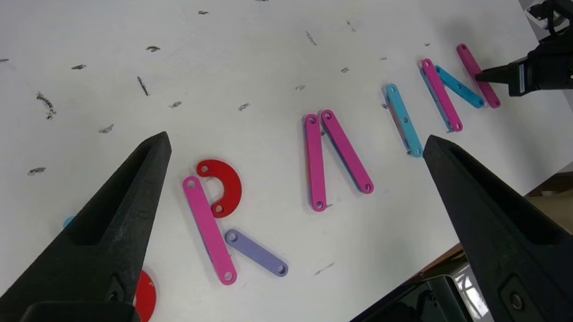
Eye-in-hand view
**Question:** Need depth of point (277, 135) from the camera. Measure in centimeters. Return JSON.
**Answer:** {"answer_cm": 43.5}

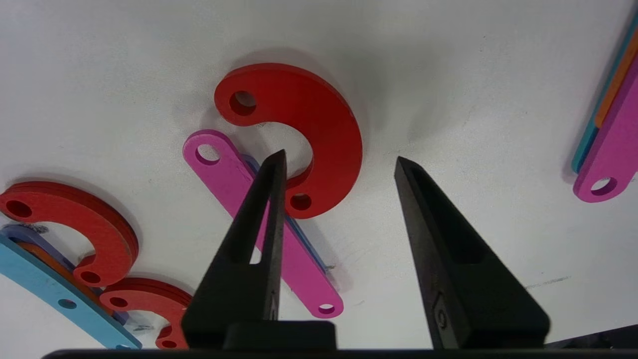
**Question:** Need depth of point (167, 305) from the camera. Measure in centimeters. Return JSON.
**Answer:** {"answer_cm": 18.5}

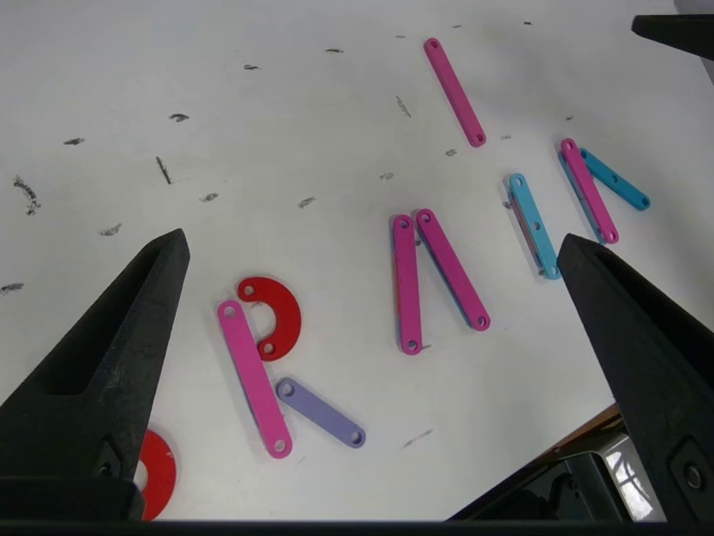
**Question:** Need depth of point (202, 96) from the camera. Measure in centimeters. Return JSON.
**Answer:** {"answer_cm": 42.0}

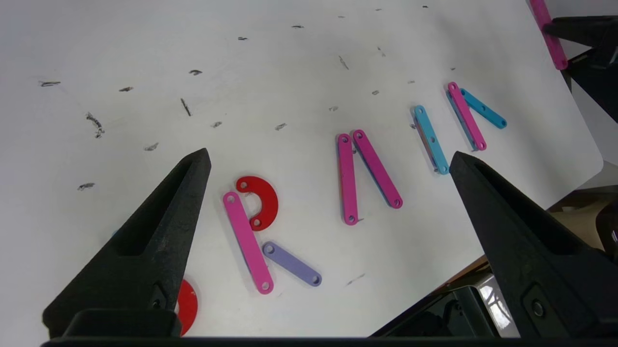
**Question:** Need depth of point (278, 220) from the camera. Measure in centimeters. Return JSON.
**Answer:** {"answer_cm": 40.4}

